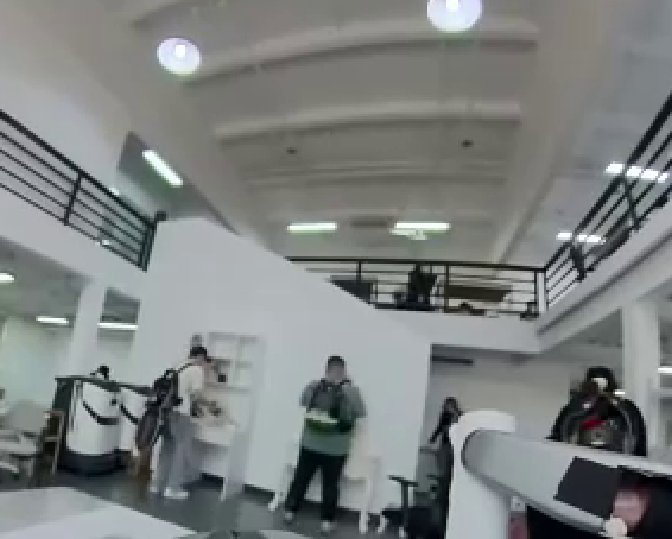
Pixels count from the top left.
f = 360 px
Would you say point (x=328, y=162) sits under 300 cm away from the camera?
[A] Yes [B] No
[B]

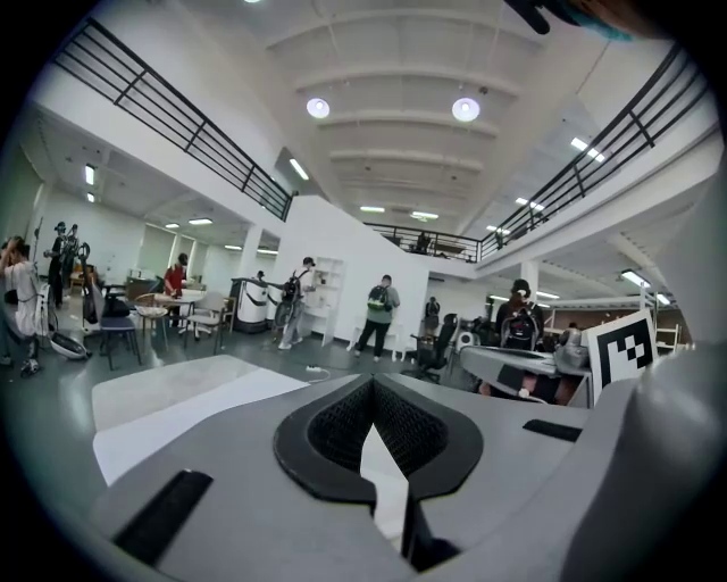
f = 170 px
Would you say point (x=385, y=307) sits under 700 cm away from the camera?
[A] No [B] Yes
[B]

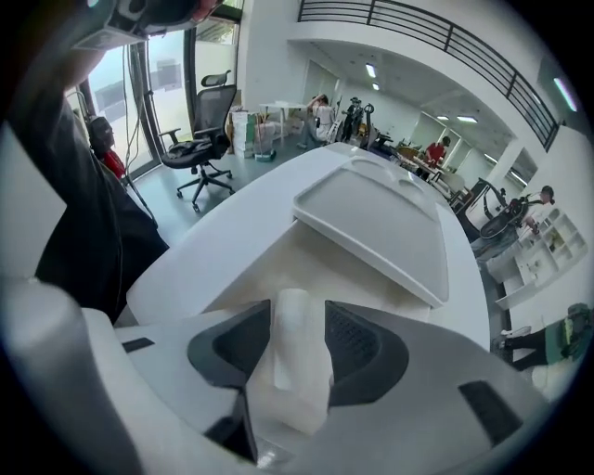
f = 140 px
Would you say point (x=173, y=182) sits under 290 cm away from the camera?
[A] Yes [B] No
[A]

